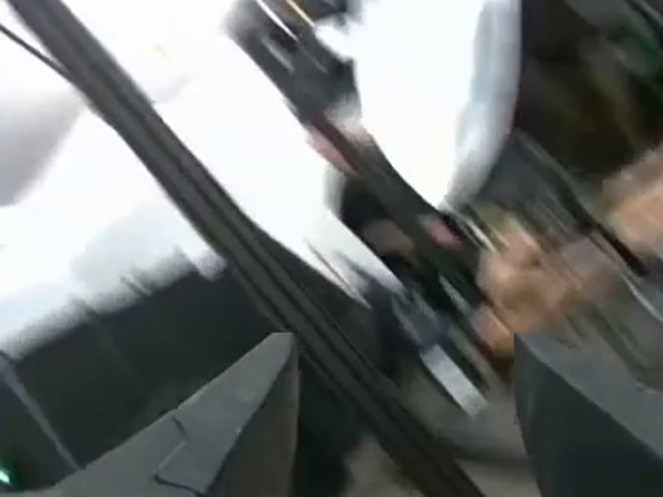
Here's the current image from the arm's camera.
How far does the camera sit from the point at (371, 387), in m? About 0.555 m
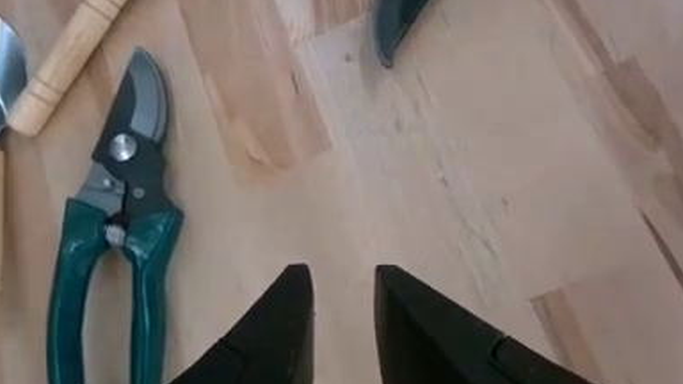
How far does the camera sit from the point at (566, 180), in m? About 0.205 m
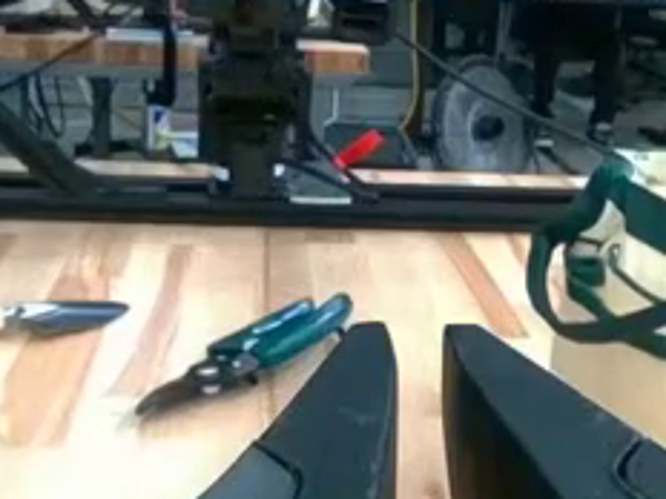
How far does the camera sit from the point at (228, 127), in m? About 0.751 m
